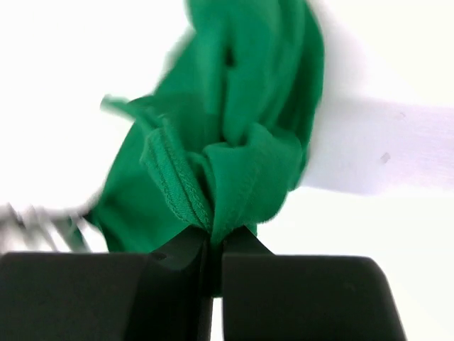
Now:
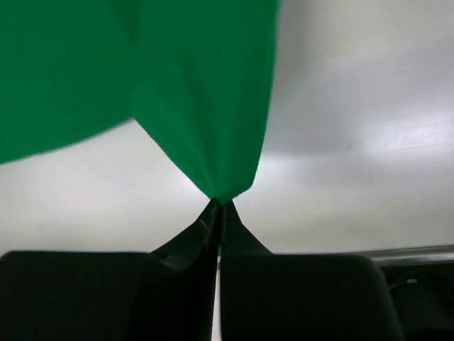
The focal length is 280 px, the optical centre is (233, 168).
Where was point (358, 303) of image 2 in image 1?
on the gripper
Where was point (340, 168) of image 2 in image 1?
out of view
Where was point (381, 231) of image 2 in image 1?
out of view
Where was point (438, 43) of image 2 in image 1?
out of view
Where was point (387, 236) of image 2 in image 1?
out of view
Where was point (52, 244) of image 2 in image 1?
hidden
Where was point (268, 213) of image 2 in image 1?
out of view
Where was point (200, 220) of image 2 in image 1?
on the gripper
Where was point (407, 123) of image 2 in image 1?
out of view
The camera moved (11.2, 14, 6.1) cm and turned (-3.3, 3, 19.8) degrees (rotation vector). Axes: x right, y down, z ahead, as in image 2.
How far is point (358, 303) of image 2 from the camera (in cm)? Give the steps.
Match in image 1: it moves with the camera, so can't triangulate
Depth by eye ~ 3.0 cm
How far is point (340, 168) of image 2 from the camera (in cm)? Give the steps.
Match in image 1: out of view, so can't triangulate
Depth by eye ~ 25.9 cm
